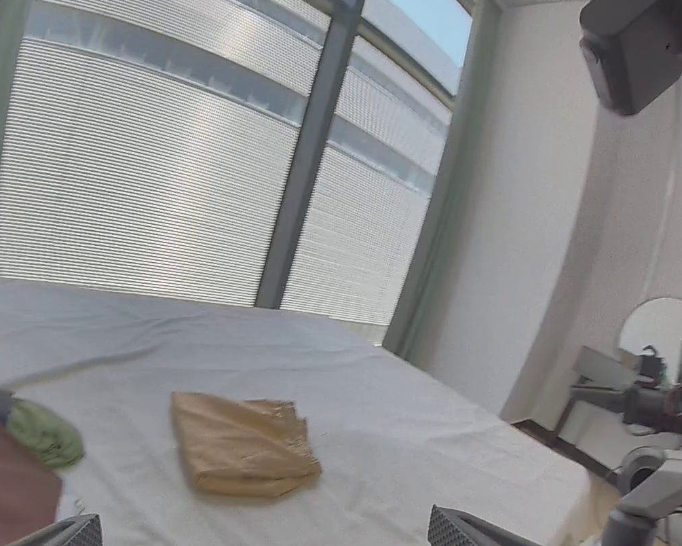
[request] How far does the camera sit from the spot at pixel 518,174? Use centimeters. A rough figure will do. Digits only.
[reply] 217
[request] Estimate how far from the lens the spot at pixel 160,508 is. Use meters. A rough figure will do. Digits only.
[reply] 0.35
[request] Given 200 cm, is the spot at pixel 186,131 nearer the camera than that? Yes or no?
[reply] yes
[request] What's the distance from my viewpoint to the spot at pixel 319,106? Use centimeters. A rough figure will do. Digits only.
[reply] 174
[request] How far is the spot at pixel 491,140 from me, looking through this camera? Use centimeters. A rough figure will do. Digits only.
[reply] 230
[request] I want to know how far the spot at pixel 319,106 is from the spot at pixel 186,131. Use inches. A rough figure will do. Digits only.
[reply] 27
